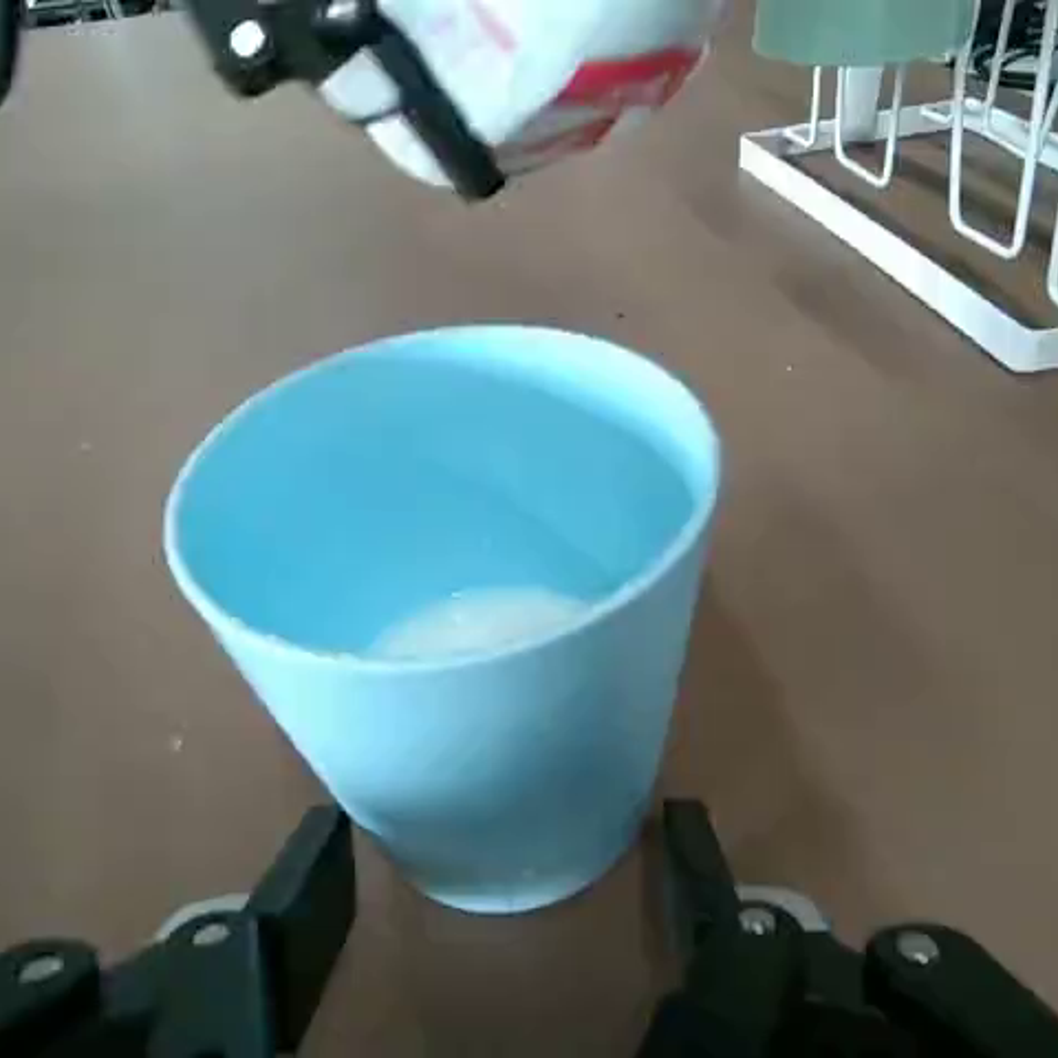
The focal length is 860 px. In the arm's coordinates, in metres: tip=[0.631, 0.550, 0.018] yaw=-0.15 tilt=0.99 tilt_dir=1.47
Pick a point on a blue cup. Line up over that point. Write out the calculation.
Blue cup: at (492, 660)
Going straight down, the gripper lands at: (520, 861)
Gap right in the picture ~ 0.008 m (as if seen from straight overhead; perspective puts the point's pixel left of the landing spot)
Gap up in the picture ~ -0.023 m (as if seen from straight overhead; perspective puts the point's pixel above the landing spot)
Picture right, in the arm's axes = (cos(yaw), sin(yaw)) = (cos(-0.15), sin(-0.15)) = (0.989, -0.149)
Picture up, in the arm's axes = (-sin(yaw), cos(yaw)) = (0.149, 0.989)
Move = gap right * picture right + gap up * picture up = 0.008 * (0.989, -0.149) + (-0.023) * (0.149, 0.989) = (0.004, -0.024) m
Target = tip + move = (0.631, 0.550) + (0.004, -0.024) = (0.635, 0.526) m
Length of the move = sqrt(0.004**2 + (-0.024)**2) = 0.024 m
Lined up already (within 0.02 m)? 0.024 >= 0.02, so no
